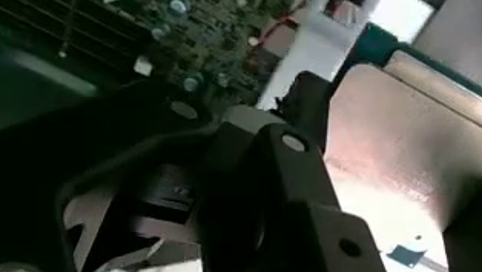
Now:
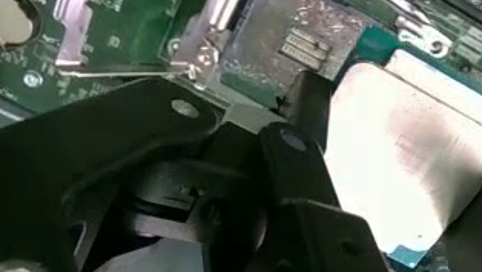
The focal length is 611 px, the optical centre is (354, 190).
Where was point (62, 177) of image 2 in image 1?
on the gripper
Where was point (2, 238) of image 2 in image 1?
on the gripper
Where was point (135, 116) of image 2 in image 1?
on the gripper
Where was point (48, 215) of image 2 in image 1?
on the gripper
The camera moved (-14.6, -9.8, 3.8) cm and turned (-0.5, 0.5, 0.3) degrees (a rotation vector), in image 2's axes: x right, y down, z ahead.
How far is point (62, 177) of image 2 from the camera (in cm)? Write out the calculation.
Match in image 1: it moves with the camera, so can't triangulate
Estimated depth ~ 8.1 cm
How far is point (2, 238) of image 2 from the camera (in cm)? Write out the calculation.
Match in image 1: it moves with the camera, so can't triangulate
Estimated depth ~ 6.8 cm
